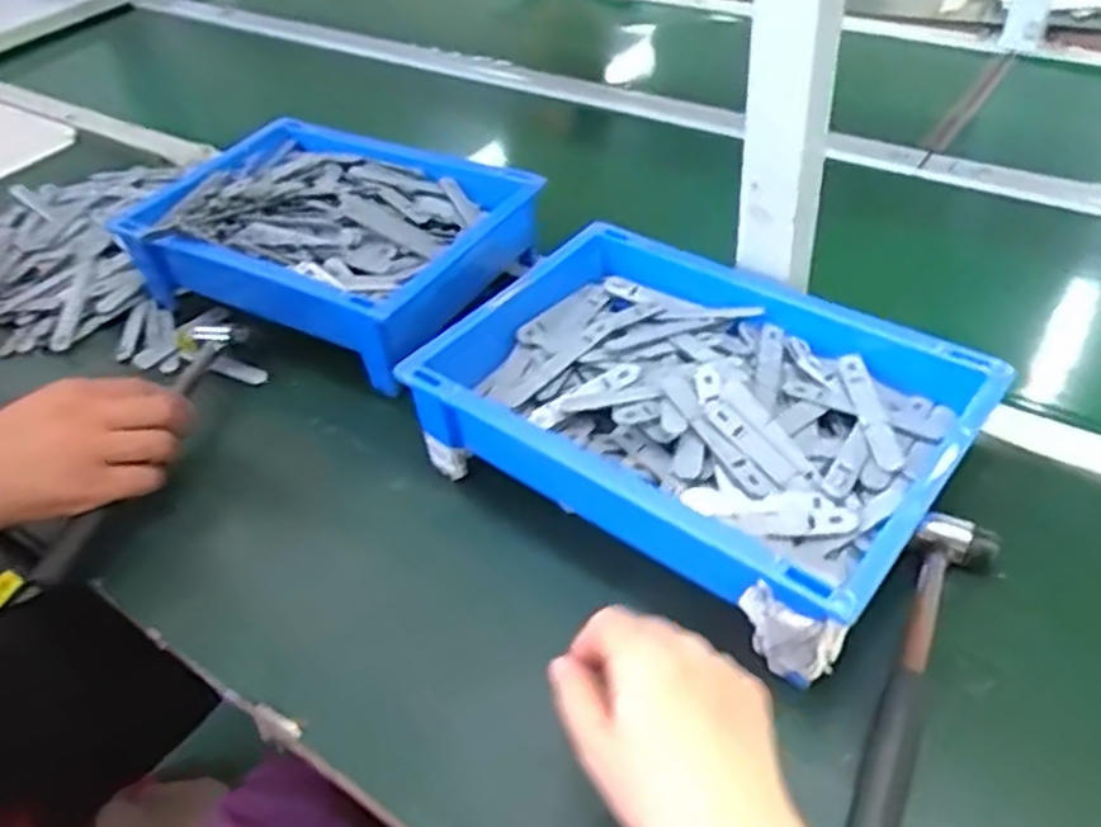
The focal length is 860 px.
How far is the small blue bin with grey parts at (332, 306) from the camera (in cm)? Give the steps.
Opposite edges: (122, 211), (484, 291)
Real size: about 31.6 cm
Size in pixels = sqrt((484 - 122)^2 + (291 - 211)^2) = 371 px
Distance from the camera = focal length * real size / size in pixels = 860 * 31.6 / 371 = 73.3 cm
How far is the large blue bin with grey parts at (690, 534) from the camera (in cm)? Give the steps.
Opposite edges: (417, 351), (920, 523)
Real size: about 33.9 cm
Size in pixels = sqrt((920 - 417)^2 + (523 - 351)^2) = 532 px
Distance from the camera = focal length * real size / size in pixels = 860 * 33.9 / 532 = 54.8 cm
